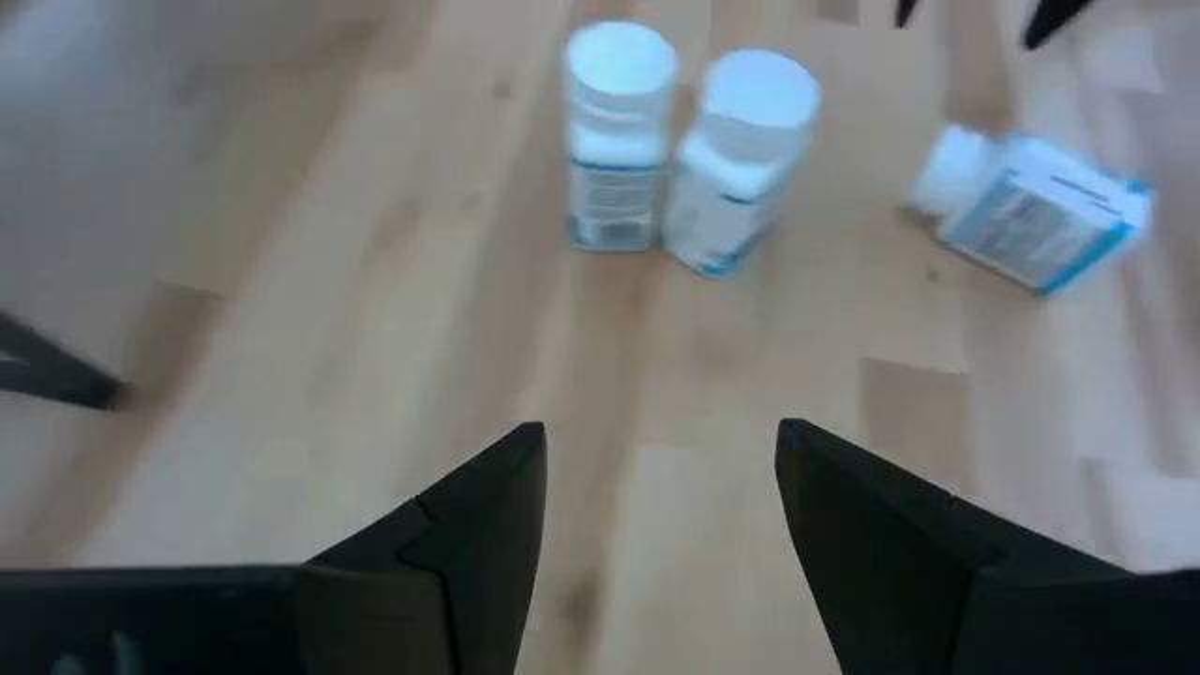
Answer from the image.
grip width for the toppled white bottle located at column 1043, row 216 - 55 millimeters
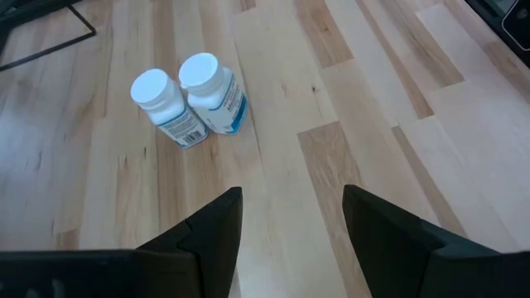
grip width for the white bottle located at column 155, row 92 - 37 millimeters
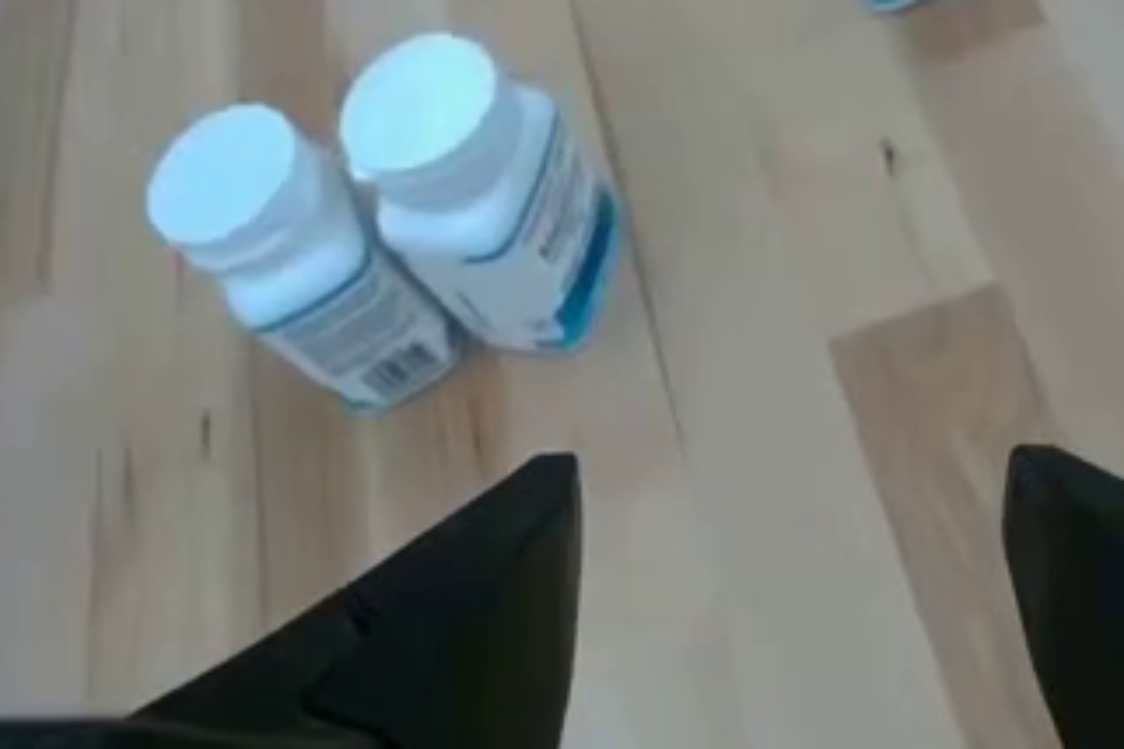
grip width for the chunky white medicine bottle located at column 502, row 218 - 51 millimeters
